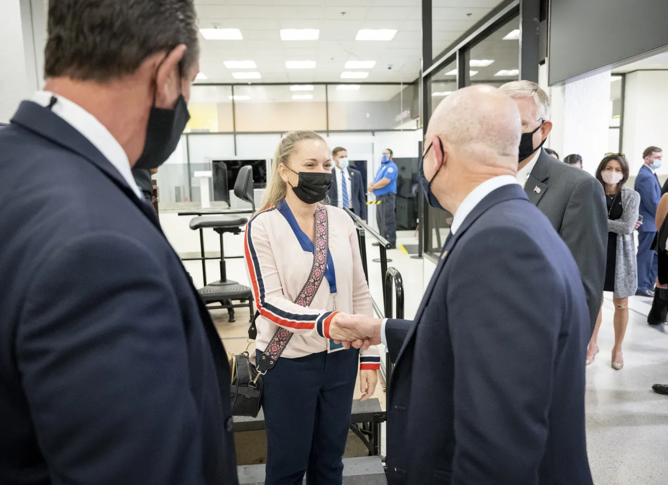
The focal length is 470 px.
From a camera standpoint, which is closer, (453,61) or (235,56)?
(453,61)

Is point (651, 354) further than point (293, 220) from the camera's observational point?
Yes

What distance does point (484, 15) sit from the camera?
201 inches

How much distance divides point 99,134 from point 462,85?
4022 millimetres

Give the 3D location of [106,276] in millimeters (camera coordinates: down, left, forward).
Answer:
(38, 259, 532)

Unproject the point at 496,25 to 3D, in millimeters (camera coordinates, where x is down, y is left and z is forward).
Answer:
(-1612, -1209, 3480)

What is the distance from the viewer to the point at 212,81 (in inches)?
461

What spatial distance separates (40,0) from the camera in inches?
89.6

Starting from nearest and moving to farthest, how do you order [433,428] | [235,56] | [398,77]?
[433,428] < [235,56] < [398,77]

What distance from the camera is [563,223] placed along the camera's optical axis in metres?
1.82

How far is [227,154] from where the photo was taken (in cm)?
1209

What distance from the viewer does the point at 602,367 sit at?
3764 mm

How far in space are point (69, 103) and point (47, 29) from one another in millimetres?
119

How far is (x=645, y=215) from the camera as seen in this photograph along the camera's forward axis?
555 cm

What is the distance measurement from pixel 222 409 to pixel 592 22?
10.6 ft

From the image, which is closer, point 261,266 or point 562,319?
point 562,319

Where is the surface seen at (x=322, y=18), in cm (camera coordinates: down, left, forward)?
(-351, 18, 733)

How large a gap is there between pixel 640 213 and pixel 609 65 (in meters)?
3.41

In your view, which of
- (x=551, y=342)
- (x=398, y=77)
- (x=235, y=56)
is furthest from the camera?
(x=398, y=77)

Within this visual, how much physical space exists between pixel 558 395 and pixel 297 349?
86 cm

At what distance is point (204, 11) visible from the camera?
6781 mm

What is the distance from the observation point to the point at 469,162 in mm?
1062

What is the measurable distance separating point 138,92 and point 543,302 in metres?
0.77
